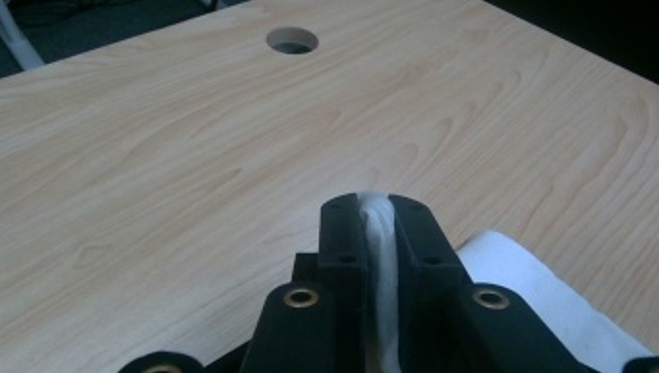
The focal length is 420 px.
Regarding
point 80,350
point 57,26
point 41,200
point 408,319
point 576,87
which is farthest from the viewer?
point 57,26

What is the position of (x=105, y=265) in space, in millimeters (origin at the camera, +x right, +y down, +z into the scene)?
(-123, 44, 229)

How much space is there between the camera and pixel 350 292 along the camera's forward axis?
0.245 ft

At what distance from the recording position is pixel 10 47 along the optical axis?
4.790ft

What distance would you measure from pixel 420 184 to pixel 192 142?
0.164 m

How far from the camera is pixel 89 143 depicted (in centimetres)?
28.8

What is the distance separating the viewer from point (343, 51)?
1.304 feet

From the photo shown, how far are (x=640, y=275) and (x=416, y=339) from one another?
26.0 centimetres

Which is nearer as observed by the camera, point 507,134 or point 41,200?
point 41,200

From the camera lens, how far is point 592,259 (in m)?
0.265

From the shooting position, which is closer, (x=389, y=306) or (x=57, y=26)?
(x=389, y=306)

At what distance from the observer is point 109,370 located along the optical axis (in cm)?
19.4

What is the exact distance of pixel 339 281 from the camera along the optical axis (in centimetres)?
7.5

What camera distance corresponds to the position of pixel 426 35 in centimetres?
43.3

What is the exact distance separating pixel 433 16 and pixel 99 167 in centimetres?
36.8

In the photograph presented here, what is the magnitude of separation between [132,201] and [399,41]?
0.963 ft

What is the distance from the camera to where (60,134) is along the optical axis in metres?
0.291

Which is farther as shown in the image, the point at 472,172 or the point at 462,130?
the point at 462,130

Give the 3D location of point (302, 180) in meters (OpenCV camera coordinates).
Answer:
(-0.018, -0.004, 0.285)

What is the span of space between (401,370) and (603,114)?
387 millimetres

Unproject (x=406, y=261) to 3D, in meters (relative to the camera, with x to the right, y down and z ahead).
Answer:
(0.015, 0.014, 0.080)

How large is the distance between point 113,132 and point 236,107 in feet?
0.295

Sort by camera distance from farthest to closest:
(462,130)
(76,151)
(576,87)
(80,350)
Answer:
(576,87) → (462,130) → (76,151) → (80,350)
